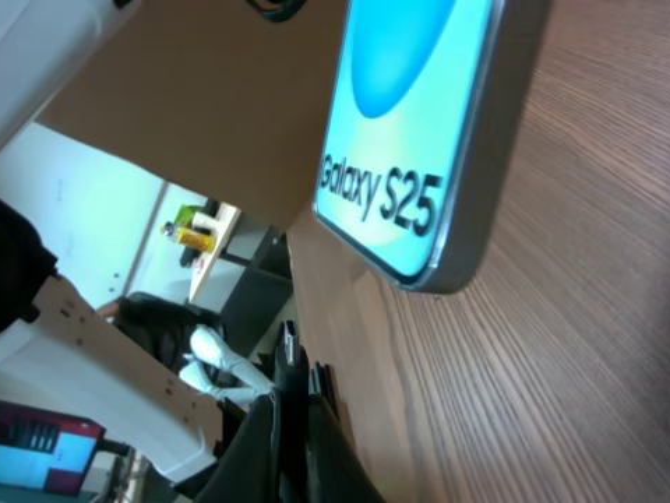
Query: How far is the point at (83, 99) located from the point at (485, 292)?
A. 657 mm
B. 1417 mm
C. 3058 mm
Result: A
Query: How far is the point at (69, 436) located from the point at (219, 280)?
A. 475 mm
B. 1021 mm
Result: B
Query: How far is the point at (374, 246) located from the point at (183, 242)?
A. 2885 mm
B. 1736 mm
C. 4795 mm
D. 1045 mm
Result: B
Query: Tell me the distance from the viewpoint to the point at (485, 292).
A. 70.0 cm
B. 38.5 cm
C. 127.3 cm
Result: B
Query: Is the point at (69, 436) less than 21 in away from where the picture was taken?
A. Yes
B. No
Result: B
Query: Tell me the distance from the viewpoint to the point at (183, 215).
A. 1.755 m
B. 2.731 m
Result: A
